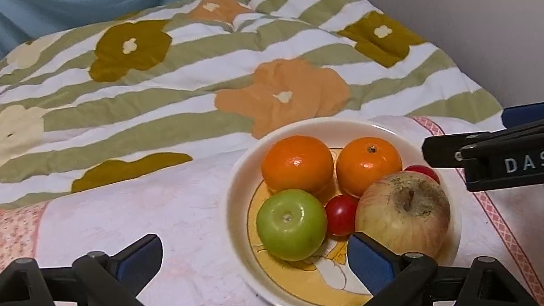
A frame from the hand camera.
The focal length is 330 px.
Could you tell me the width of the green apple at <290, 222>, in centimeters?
5.1 centimeters
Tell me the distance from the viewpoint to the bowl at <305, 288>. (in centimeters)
24.0 centimeters
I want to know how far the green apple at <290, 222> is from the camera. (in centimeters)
23.2 centimeters
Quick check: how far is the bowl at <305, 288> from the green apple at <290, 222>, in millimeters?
56 millimeters
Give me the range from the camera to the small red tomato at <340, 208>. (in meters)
0.253 meters
